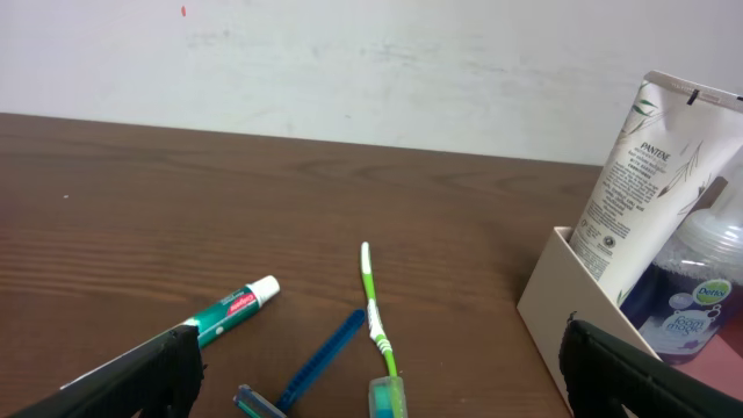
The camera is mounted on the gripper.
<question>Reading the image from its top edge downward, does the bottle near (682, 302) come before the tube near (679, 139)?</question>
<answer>no</answer>
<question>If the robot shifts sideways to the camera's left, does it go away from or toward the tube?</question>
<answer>away from</answer>
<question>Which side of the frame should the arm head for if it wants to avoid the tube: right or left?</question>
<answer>left</answer>
